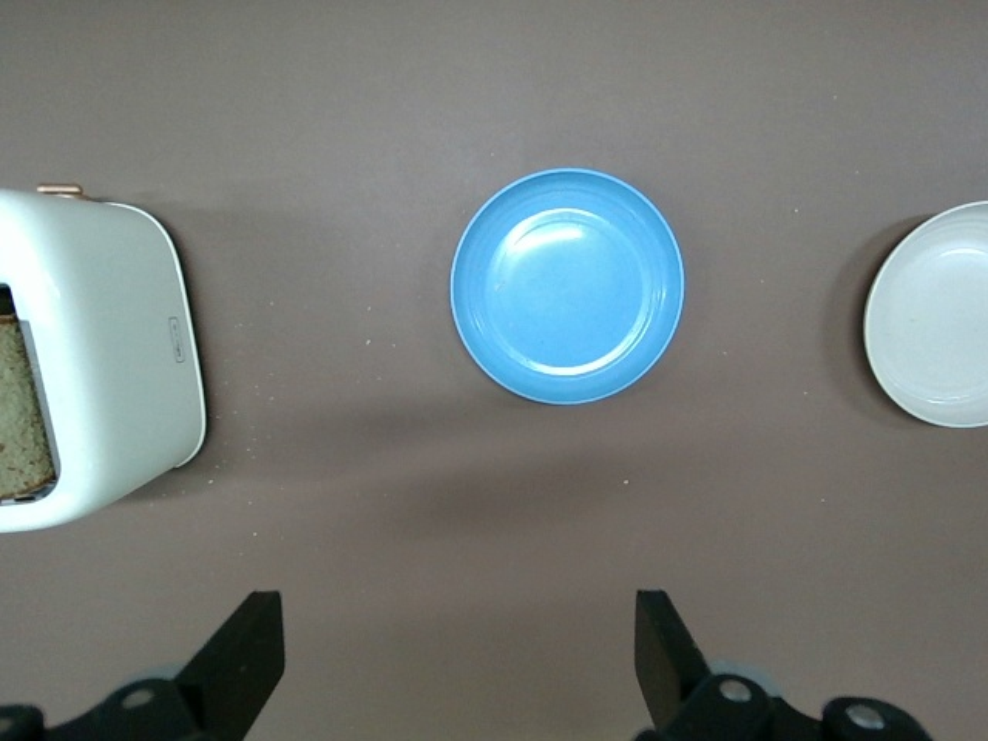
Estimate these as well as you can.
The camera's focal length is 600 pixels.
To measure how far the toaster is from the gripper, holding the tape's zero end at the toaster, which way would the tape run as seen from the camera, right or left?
right
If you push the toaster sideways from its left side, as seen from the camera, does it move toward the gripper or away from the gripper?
toward the gripper
